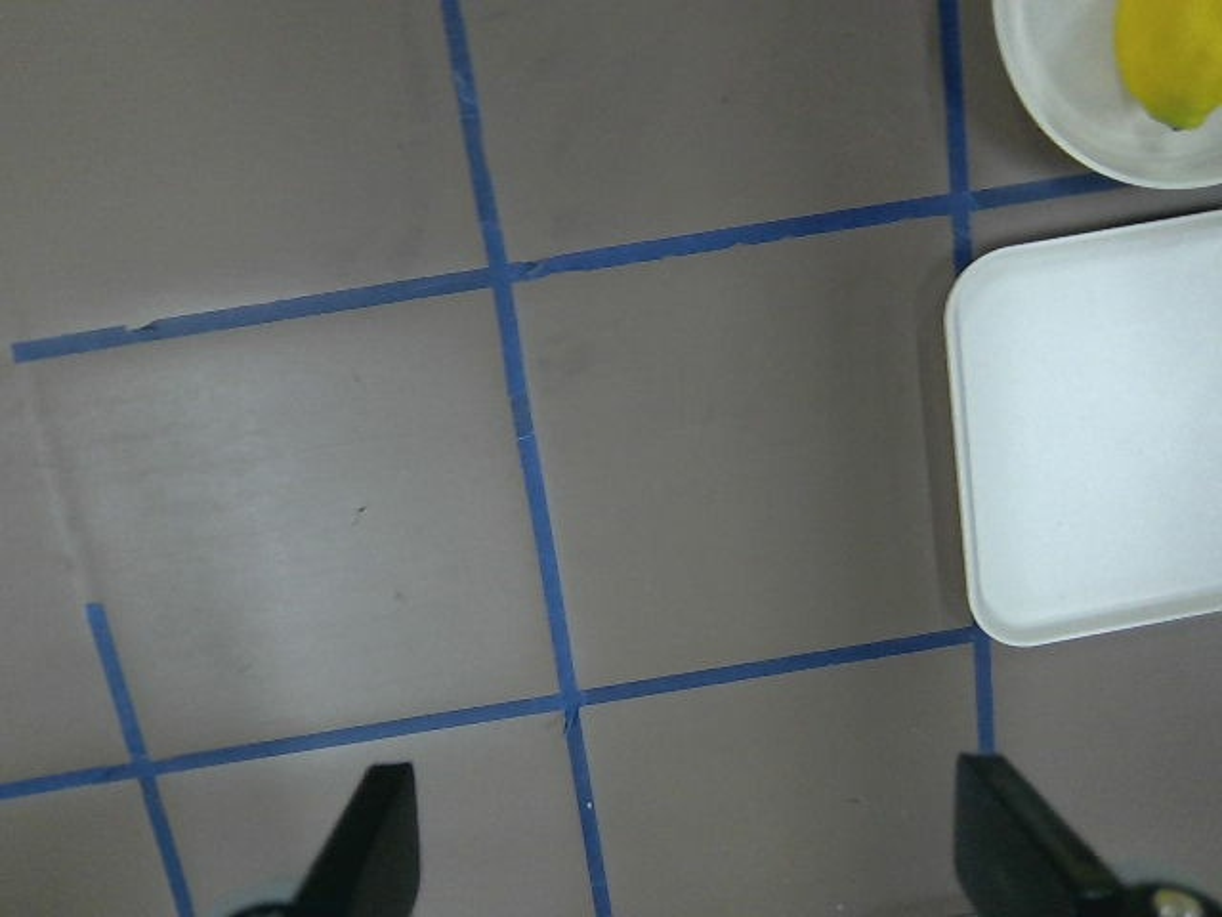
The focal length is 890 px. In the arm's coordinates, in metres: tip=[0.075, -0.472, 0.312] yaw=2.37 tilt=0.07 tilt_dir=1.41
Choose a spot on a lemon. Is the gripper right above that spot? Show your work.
Lemon: pixel (1169, 39)
Spot straight below the gripper: (614, 467)
Error right in the image ≈ 0.247 m
Error up in the image ≈ 0.195 m
Image right, in the arm's axes = (cos(yaw), sin(yaw)) = (cos(2.37), sin(2.37)) = (-0.717, 0.697)
Image up, in the arm's axes = (-sin(yaw), cos(yaw)) = (-0.697, -0.717)
Move = error right * image right + error up * image up = 0.247 * (-0.717, 0.697) + 0.195 * (-0.697, -0.717) = (-0.313, 0.032) m
New position = tip + move = (0.075, -0.472) + (-0.313, 0.032) = (-0.238, -0.440) m
Distance to move = sqrt((-0.313)^2 + 0.032^2) = 0.315 m
Lined up (within 0.02 m)? 0.315 >= 0.02, so no
